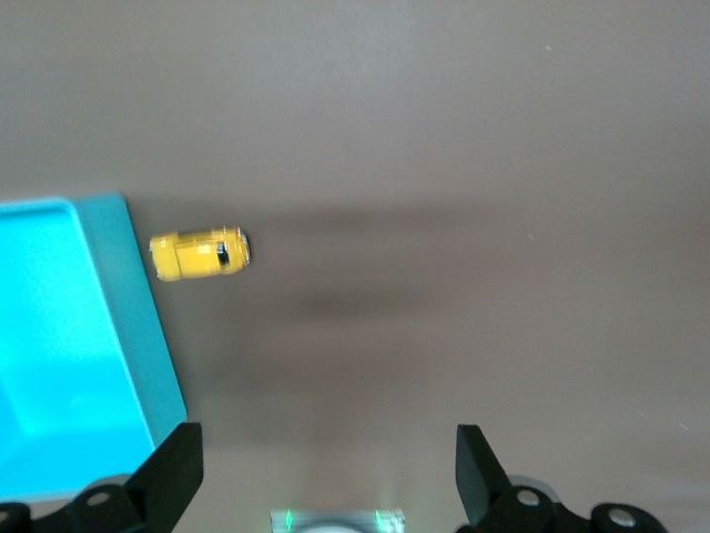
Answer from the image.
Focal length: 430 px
**Question:** I'm aiming for the yellow beetle car near (213, 252): left or right from here?
**Answer:** Left.

**Question:** gripper pushed 20 cm where it points... still short of the yellow beetle car near (213, 252)?
**Answer:** Yes.

**Question:** Work out whether, in its camera frame, the gripper shifts up or down to point straight at the yellow beetle car near (213, 252).
**Answer:** Up.

